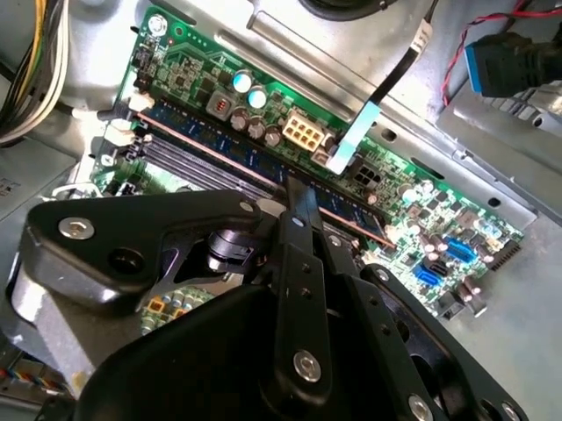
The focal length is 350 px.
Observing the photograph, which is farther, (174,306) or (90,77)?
(174,306)

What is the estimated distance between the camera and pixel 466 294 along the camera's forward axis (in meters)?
0.23

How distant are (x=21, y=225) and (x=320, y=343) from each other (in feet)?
0.49

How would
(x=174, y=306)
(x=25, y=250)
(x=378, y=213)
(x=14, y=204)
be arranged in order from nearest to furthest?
(x=25, y=250) → (x=14, y=204) → (x=378, y=213) → (x=174, y=306)

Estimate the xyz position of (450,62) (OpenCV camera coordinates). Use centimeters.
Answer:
(8.6, -7.4, 17.4)

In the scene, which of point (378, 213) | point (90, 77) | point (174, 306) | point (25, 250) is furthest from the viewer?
point (174, 306)

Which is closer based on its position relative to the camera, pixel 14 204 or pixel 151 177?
pixel 14 204

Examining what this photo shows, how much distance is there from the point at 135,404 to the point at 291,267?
4.8 cm

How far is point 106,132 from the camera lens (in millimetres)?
157

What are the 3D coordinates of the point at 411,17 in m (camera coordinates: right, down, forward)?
(0.062, -0.091, 0.163)

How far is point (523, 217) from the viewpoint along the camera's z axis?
8.51 inches

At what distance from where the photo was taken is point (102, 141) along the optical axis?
0.17 meters

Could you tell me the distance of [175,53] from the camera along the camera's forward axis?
15.7 cm

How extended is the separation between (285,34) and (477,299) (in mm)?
201

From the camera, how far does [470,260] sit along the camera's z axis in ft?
0.71

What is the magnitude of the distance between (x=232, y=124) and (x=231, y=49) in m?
0.04

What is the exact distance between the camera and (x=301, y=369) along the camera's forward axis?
62 mm

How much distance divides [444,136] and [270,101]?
10.2 cm

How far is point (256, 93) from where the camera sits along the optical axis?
0.16 meters

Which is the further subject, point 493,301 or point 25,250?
point 493,301

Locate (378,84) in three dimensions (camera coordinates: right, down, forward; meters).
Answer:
(0.051, -0.066, 0.181)

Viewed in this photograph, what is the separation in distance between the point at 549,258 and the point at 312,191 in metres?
0.15

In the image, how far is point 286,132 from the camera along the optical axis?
0.17 meters
